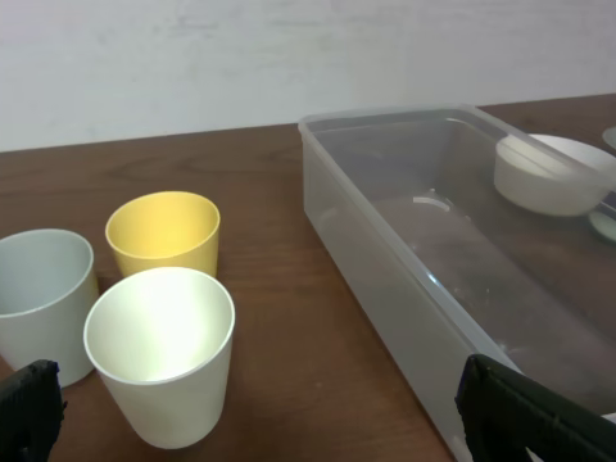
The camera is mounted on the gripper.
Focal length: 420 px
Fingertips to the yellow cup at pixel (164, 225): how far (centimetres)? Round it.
23 centimetres
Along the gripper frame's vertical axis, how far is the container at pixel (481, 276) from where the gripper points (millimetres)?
118 millimetres down
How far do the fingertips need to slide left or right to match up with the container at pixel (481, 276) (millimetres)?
197 millimetres to the right
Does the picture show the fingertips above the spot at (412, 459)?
yes
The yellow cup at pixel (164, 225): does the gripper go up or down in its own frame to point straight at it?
down
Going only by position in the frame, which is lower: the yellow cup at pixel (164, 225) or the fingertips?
the fingertips
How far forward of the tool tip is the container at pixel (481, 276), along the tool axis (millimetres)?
232 millimetres
